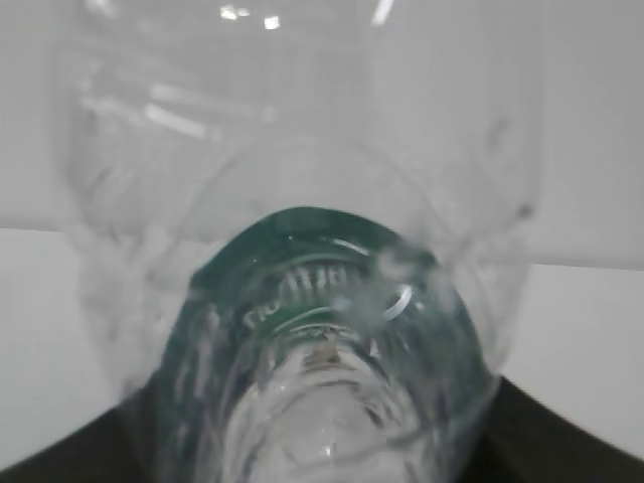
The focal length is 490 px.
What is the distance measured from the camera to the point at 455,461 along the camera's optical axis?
8.2 cm

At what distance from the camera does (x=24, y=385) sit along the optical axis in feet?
1.285

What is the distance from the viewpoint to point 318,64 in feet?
1.314

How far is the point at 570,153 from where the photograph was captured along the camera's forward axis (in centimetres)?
48.8

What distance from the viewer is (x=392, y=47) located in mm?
396

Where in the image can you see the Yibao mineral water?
[322, 301]

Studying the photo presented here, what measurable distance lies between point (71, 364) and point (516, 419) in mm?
422

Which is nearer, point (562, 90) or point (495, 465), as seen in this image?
point (495, 465)

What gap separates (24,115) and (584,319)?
60.3cm

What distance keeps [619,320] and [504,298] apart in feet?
0.331

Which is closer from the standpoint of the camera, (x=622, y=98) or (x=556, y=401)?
(x=556, y=401)

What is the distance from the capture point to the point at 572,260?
0.554 m

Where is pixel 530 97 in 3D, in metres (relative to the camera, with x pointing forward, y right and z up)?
(0.460, 0.191, 0.117)

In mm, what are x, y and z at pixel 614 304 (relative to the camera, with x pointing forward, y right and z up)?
(483, 281, -78)

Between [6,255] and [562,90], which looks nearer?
[562,90]

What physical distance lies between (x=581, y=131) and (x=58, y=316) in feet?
1.717

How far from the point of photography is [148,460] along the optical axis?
63 mm

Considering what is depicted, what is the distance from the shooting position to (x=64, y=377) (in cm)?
39.9
